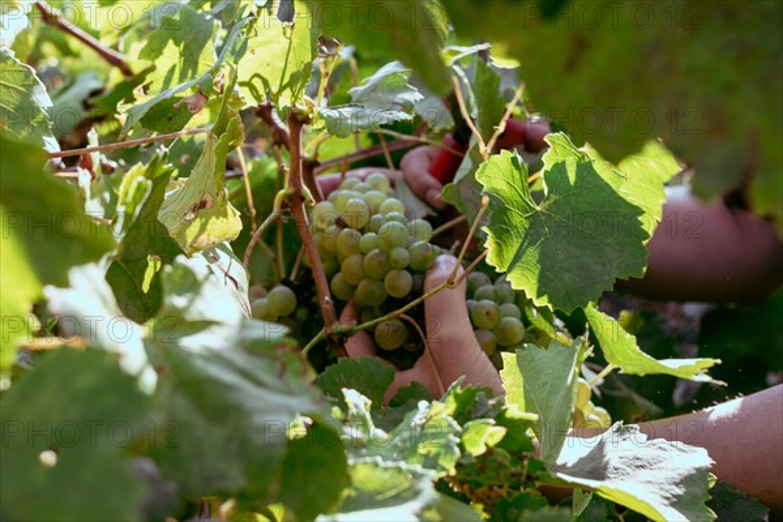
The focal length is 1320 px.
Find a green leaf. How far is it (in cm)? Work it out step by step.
Position in the image: (223, 388)
Edges: (187, 260), (255, 495)
Size in pixels = √((255 − 187)² + (495 − 260)²) = 245 px
Physical size ≈ 12.6 cm
Depth = focal length × physical size ÷ size in pixels = 1320 × 12.6 ÷ 245 = 67.9 cm
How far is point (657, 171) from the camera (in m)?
1.13
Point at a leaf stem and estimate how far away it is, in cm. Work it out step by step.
Position in the image: (127, 144)
Edges: (48, 155), (209, 129)
Size in pixels = √((209 − 48)² + (155 − 129)²) = 163 px
Physical size ≈ 12.5 cm
Depth = focal length × physical size ÷ size in pixels = 1320 × 12.5 ÷ 163 = 101.2 cm
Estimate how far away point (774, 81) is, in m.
0.63
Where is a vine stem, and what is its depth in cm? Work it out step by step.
Position in the image: (306, 229)
Edges: (292, 108), (337, 354)
Size in pixels = √((337 − 292)² + (354 − 108)²) = 250 px
Physical size ≈ 20.6 cm
Depth = focal length × physical size ÷ size in pixels = 1320 × 20.6 ÷ 250 = 108.8 cm
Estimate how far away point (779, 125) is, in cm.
63.0
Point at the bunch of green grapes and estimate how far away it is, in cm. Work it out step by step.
Position in the image: (372, 251)
Edges: (349, 178), (402, 345)
Size in pixels = √((402 − 349)² + (345 − 178)²) = 175 px
Physical size ≈ 15.2 cm
Depth = focal length × physical size ÷ size in pixels = 1320 × 15.2 ÷ 175 = 114.7 cm
